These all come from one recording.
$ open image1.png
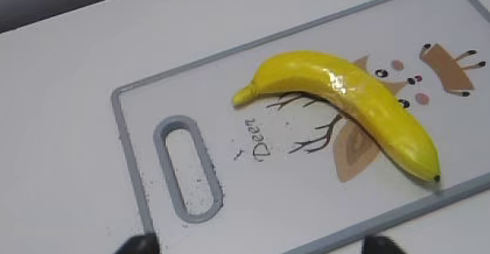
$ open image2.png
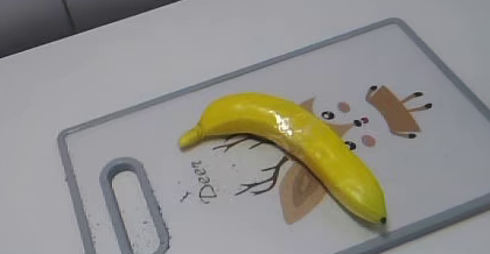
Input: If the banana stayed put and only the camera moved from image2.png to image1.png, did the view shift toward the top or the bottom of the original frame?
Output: the bottom
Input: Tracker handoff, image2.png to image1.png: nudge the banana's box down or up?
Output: up
